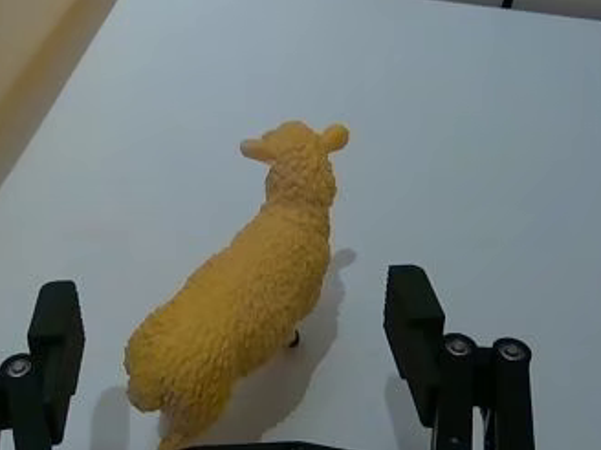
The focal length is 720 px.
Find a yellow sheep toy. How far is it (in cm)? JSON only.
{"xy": [246, 278], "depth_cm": 17.4}
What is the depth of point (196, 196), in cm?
26.3
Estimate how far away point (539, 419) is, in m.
0.201
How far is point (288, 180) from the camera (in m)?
0.187
